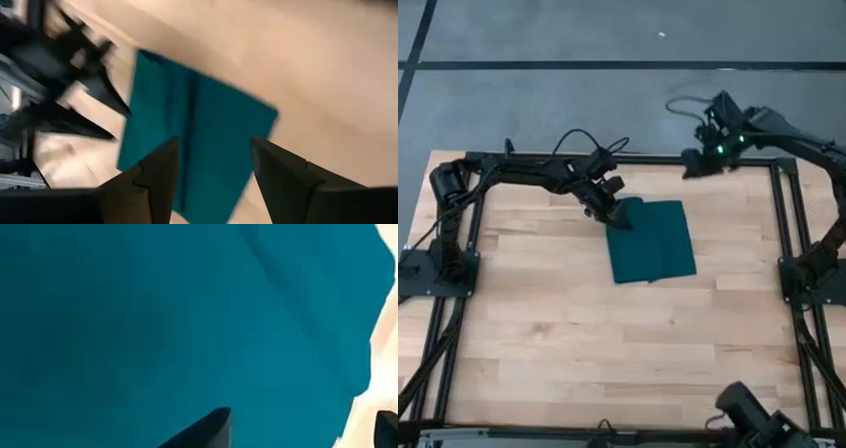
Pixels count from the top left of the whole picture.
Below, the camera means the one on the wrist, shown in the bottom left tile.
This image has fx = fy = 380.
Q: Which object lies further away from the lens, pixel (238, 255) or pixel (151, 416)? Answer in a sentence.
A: Between pixel (151, 416) and pixel (238, 255), the one that lies farther from the camera is pixel (238, 255).
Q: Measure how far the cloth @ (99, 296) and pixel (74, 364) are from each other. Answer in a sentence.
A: The distance from the cloth @ (99, 296) to pixel (74, 364) is 2.3 centimeters.
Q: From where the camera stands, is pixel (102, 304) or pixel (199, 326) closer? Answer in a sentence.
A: For pixel (102, 304) versus pixel (199, 326), closer to the camera is pixel (102, 304).
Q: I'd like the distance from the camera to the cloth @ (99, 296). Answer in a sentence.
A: Along the camera's viewing axis, the cloth @ (99, 296) is 13.2 centimeters out.
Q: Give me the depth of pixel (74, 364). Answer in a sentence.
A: From where the picture was taken, pixel (74, 364) is about 12.8 centimeters away.
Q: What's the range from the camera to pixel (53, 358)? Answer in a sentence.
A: Relative to the camera, pixel (53, 358) sits at a depth of 12.4 centimeters.
